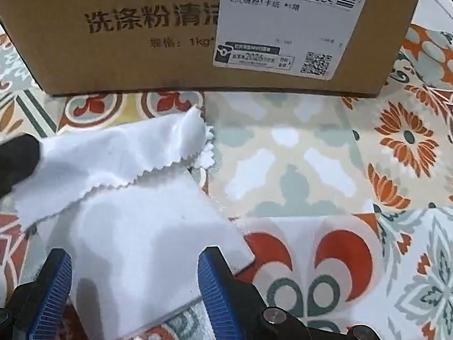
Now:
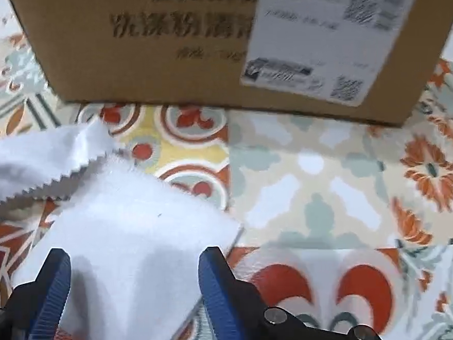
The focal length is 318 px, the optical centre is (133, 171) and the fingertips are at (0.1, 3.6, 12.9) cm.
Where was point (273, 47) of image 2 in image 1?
[240, 30]
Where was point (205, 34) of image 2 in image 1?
[175, 24]
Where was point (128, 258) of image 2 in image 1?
[121, 244]
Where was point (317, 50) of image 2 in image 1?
[283, 30]
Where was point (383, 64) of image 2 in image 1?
[350, 38]
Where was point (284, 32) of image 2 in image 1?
[249, 16]
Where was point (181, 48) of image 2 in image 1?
[154, 38]
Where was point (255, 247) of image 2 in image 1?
[234, 217]
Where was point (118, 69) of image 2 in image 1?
[97, 62]
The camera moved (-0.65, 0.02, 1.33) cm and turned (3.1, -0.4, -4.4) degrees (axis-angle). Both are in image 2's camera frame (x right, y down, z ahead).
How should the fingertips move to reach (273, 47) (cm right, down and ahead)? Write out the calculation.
Same point in image 1: (240, 30)
Lens distortion: too large to triangulate
Depth ~ 13.1 cm
Right of the camera ~ 6.6 cm
Down from the camera ~ -5.8 cm
Offset = (right, down, depth) - fingertips = (6.6, -5.8, 13.1) - (0.1, 3.6, 12.9) = (6.5, -9.4, 0.2) cm
Would closing now pinch that exact spot? no
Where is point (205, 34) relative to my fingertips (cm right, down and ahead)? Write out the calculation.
Same point in image 1: (175, 24)
Lens distortion: too large to triangulate
Depth ~ 13.5 cm
Right of the camera ~ 3.3 cm
Down from the camera ~ -6.3 cm
Offset = (right, down, depth) - fingertips = (3.3, -6.3, 13.5) - (0.1, 3.6, 12.9) = (3.2, -9.9, 0.6) cm
Would closing now pinch that exact spot? no
